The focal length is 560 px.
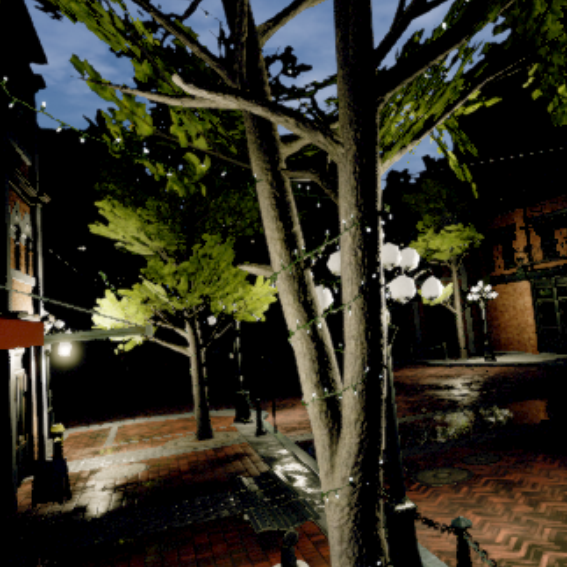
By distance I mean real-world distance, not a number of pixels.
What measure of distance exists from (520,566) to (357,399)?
135 inches

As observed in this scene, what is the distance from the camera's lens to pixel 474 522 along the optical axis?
7.43 metres

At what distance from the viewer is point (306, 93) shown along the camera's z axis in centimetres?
701

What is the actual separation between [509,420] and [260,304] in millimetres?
6626

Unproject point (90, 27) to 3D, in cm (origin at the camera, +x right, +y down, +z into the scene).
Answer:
(-114, -156, 350)

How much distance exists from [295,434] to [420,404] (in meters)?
4.29

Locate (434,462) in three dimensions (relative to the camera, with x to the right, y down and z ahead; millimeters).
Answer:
(2893, 3342, 10483)

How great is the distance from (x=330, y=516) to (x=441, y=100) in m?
3.30

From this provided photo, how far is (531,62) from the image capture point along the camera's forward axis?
4759 millimetres

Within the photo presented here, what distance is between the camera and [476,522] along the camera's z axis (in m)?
7.43

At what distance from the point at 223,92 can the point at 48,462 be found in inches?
347

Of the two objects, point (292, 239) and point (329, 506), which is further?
point (292, 239)

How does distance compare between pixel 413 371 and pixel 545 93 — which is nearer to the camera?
pixel 545 93

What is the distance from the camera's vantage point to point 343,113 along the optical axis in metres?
4.29

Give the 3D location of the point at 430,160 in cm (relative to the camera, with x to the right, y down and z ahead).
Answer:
(747, -620, 2702)

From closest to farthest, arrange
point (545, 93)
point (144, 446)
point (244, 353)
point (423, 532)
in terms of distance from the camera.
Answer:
point (545, 93), point (423, 532), point (144, 446), point (244, 353)

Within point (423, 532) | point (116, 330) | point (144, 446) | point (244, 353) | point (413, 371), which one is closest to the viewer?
point (423, 532)

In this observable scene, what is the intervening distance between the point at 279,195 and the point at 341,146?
1134 millimetres

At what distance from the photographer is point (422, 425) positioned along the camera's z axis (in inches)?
542

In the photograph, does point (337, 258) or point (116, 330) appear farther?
point (116, 330)

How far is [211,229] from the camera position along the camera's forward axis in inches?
573

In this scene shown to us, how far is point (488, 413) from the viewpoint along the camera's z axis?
14189mm

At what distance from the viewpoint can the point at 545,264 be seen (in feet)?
80.4
